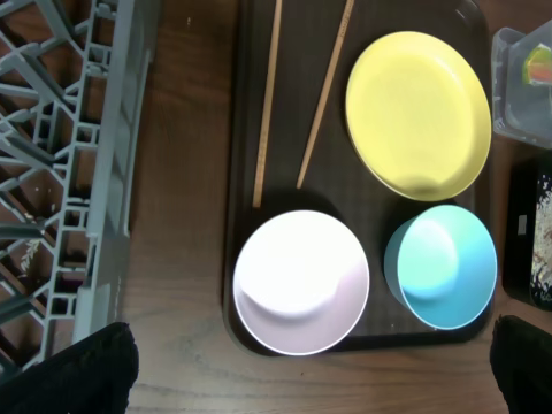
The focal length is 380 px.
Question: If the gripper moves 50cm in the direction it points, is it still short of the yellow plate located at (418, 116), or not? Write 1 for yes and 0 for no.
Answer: 0

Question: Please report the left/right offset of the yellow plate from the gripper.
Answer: 12.3cm to the right

